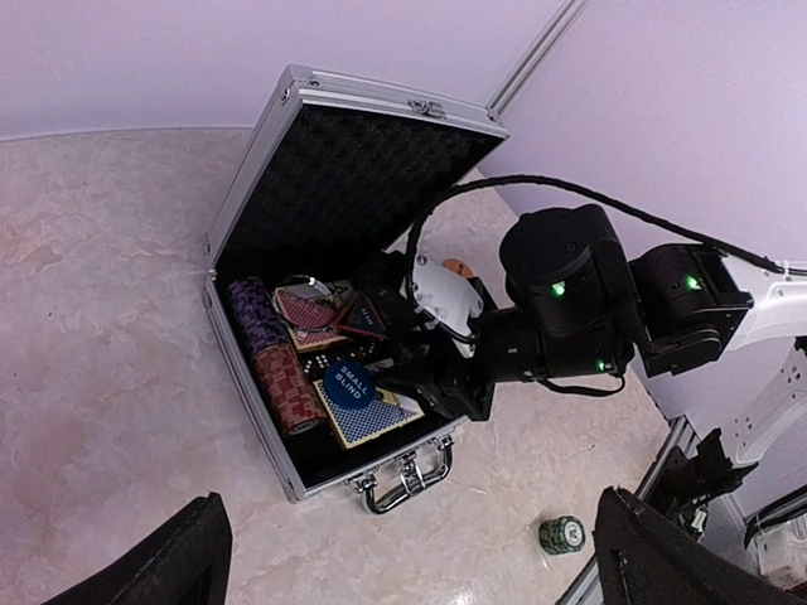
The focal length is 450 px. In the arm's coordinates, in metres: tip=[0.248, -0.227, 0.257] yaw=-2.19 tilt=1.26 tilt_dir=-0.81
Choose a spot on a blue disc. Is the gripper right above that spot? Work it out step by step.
Blue disc: pixel (348, 385)
Going straight down, the gripper lands at: (235, 590)
Error right in the image: about 0.066 m
Error up in the image: about 0.180 m
Image right, in the arm's axes = (cos(yaw), sin(yaw)) = (cos(-2.19), sin(-2.19)) = (-0.580, -0.814)
Image up, in the arm's axes = (-sin(yaw), cos(yaw)) = (0.814, -0.580)
Move = error right * image right + error up * image up = 0.066 * (-0.580, -0.814) + 0.180 * (0.814, -0.580) = (0.108, -0.158) m
Goal = tip + move = (0.248, -0.227) + (0.108, -0.158) = (0.356, -0.385) m
Distance to move = sqrt(0.108^2 + (-0.158)^2) = 0.191 m
Lined up (within 0.02 m)? 0.191 >= 0.02, so no
